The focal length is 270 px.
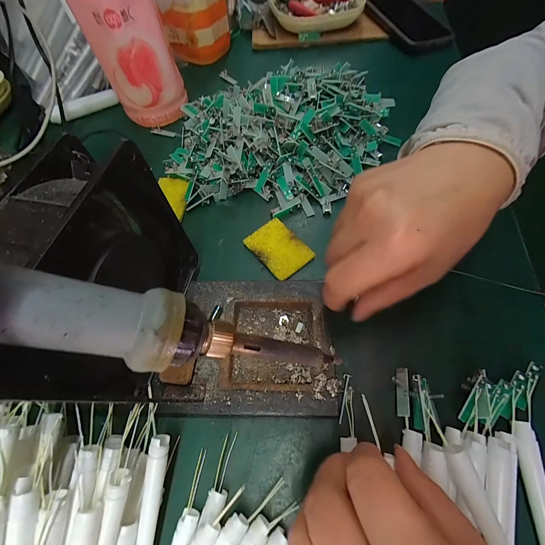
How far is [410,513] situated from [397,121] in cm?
39.4

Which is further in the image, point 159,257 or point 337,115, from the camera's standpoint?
point 337,115

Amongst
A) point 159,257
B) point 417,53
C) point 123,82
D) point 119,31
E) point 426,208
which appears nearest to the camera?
point 426,208

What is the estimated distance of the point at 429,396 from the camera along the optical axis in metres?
0.184

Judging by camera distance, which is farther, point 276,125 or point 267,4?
point 267,4

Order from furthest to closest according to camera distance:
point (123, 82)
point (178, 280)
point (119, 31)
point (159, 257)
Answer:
point (123, 82)
point (119, 31)
point (178, 280)
point (159, 257)

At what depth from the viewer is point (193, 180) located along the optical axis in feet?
0.905

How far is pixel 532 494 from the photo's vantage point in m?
0.155

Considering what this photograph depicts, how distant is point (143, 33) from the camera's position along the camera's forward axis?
26.4 centimetres

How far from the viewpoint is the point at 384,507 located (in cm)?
10.0

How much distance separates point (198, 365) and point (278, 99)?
0.899ft

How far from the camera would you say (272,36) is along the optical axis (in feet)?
1.359

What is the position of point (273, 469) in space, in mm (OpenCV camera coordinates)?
(1, 129, 174)

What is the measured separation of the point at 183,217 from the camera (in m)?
0.271

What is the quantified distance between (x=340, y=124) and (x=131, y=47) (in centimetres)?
22.3

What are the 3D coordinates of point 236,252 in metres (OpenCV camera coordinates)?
(-0.034, -0.019, 0.253)

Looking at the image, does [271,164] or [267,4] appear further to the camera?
[267,4]

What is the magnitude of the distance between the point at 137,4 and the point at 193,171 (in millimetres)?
152

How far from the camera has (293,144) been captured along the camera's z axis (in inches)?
10.41

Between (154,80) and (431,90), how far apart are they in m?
0.339

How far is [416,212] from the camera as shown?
137mm

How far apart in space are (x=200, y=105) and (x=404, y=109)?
25.9 cm

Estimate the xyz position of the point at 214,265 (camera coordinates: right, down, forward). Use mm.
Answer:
(-54, -7, 248)
